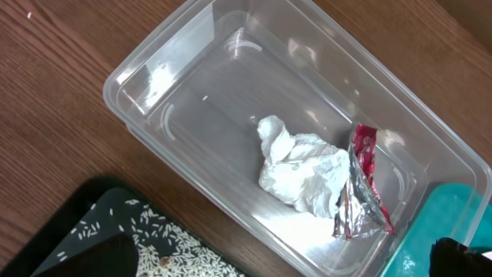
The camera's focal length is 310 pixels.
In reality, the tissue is 8.9 centimeters wide.
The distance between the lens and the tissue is 31.6 centimeters.
